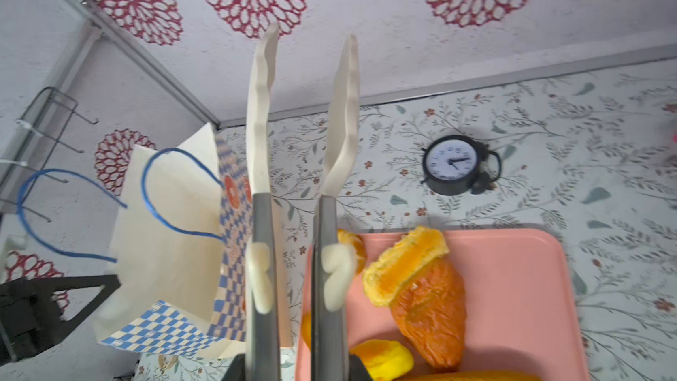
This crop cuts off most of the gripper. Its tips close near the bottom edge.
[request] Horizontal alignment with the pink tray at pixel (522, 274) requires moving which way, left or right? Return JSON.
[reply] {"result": "right"}
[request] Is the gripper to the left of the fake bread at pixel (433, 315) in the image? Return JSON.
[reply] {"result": true}
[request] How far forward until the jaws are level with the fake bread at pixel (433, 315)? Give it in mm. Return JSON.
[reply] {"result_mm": 199}
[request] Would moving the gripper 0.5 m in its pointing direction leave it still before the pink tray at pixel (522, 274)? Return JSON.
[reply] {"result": false}
